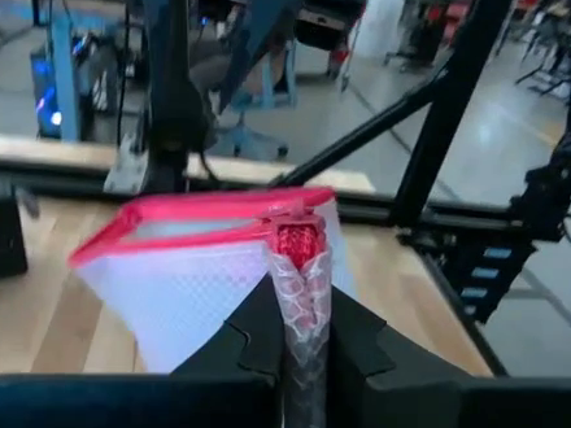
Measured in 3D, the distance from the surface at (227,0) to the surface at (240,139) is 2691 mm.
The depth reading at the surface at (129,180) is 614 mm.
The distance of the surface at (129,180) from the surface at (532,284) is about 2317 mm.
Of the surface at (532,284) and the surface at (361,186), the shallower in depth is the surface at (361,186).
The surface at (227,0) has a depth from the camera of 262 mm.
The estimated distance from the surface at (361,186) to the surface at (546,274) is 2090 mm.
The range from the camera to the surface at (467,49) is 553 mm.
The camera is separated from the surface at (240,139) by 2911 mm.
